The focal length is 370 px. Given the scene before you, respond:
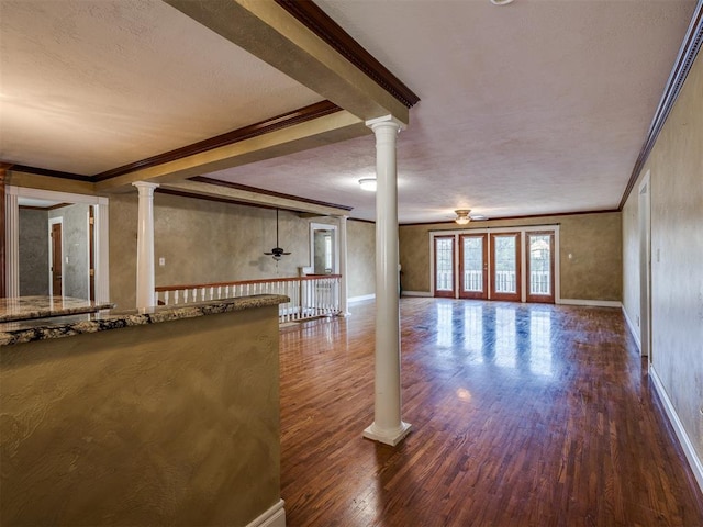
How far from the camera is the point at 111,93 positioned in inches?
103

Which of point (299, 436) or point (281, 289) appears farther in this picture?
point (281, 289)

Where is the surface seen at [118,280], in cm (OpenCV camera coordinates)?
(-343, 25, 547)

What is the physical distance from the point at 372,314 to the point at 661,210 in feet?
19.1

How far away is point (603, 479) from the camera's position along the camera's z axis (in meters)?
2.11

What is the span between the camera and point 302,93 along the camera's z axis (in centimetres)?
262

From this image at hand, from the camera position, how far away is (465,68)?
2.29m

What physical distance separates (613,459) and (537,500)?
2.46 feet

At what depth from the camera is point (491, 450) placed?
2.44m

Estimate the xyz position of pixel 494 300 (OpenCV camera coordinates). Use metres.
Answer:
(4.08, 1.05, 10.59)

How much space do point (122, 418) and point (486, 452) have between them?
2135mm

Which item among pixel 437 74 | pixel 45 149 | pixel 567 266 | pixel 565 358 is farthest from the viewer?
pixel 567 266

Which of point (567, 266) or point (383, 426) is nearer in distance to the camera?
point (383, 426)

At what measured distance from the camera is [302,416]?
9.80 ft

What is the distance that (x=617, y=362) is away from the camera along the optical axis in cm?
436

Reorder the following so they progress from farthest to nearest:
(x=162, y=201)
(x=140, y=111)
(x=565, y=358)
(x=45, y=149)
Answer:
(x=162, y=201) → (x=565, y=358) → (x=45, y=149) → (x=140, y=111)

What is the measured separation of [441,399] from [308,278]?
14.8 feet

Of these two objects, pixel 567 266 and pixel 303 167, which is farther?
pixel 567 266

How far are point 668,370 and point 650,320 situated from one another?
5.29 ft

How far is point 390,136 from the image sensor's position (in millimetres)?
2590

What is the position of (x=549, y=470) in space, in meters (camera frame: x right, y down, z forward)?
(1.17, 1.23, 2.20)

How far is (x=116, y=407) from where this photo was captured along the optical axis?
1213 millimetres

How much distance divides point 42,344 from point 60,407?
0.66ft
